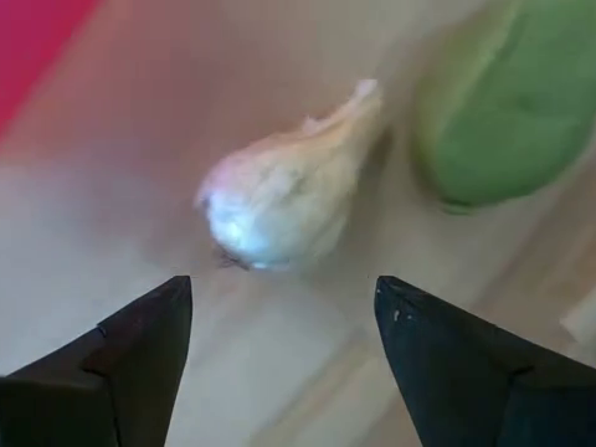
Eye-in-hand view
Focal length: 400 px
Suppose the picture is drawn on a screen starting at its top row. Which shows up first, the white garlic bulb or the green fruit at (515, 86)? Return JSON. Answer: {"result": "the green fruit"}
With y growing downward, would a filter keeping objects whose y is smaller than the y of the white garlic bulb keep the green fruit at (515, 86)? Return JSON. Answer: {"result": "yes"}
Would a person facing the camera see the white garlic bulb to the left of the green fruit at (515, 86)? Return JSON. Answer: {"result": "no"}
Of the right or left border of the picture, which does the green fruit at (515, 86) sit away from? Return JSON. Answer: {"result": "left"}
